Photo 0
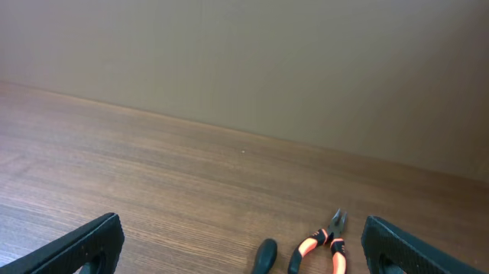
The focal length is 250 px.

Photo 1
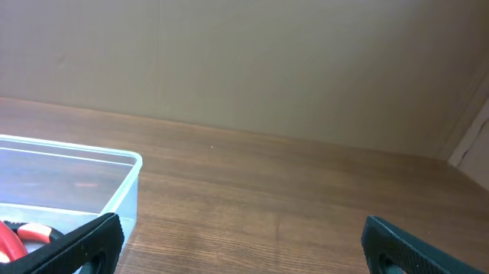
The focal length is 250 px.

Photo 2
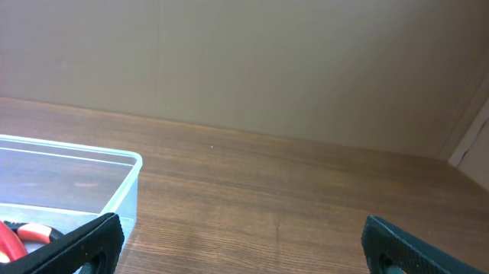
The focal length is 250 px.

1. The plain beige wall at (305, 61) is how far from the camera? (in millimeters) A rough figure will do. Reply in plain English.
It's roughly 561 mm from the lens.
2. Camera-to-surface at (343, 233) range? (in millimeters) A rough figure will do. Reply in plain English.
I'd say 362 mm.
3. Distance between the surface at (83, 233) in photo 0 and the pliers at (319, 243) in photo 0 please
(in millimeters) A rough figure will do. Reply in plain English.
About 318 mm apart.
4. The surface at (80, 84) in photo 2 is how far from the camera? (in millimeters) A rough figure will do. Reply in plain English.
That's 607 mm.
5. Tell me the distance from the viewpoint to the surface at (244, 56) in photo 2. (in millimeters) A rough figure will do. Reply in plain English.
562 mm, roughly.
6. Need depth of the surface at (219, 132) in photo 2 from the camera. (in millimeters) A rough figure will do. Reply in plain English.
Maybe 611 mm.
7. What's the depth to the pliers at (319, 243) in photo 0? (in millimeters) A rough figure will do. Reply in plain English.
Around 329 mm.
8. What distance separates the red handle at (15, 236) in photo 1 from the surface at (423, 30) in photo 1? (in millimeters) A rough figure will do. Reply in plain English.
~750 mm
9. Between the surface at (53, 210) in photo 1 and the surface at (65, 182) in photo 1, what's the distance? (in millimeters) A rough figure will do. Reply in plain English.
Straight line: 51 mm.
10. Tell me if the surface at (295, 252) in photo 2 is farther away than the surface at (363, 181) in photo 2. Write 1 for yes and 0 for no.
0
